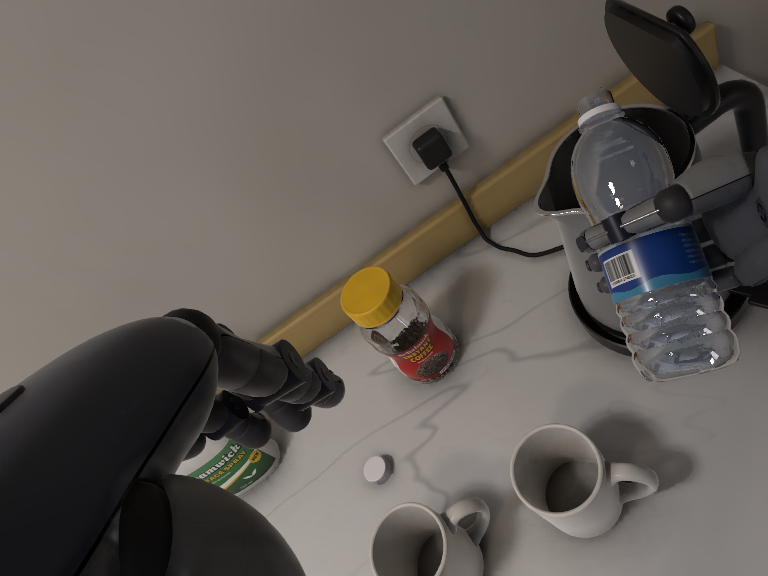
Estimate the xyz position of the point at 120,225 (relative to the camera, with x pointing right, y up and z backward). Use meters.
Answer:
(-0.297, 0.070, -0.642)

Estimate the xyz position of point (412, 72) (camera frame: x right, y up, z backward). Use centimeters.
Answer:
(3.2, 24.0, -63.5)

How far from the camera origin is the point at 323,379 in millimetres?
199

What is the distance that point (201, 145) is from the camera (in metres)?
0.61

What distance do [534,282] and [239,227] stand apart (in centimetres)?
37.1

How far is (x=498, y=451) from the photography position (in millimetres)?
623

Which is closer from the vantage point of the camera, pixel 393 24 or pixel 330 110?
pixel 393 24

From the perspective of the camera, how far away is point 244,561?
0.303 feet

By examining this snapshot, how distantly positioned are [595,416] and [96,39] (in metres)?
0.60

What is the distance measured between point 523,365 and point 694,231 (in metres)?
0.32

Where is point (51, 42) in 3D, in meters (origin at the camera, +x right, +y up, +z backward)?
(-0.296, 0.218, -0.507)

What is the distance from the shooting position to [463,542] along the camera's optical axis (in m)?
0.54

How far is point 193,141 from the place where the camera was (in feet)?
1.99

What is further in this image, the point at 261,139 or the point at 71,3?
the point at 261,139

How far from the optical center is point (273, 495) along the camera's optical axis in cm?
74.5

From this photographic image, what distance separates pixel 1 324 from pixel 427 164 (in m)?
0.54

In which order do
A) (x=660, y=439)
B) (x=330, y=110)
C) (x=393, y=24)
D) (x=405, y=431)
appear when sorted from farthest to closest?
(x=405, y=431) > (x=330, y=110) > (x=393, y=24) > (x=660, y=439)

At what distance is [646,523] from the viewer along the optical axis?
20.35 inches

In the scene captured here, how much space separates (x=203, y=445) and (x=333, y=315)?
0.60 m

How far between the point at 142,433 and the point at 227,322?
0.71 m

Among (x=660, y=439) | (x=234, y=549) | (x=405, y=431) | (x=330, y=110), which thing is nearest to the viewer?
(x=234, y=549)

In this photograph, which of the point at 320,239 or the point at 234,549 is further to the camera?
the point at 320,239

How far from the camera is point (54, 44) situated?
50.9 cm
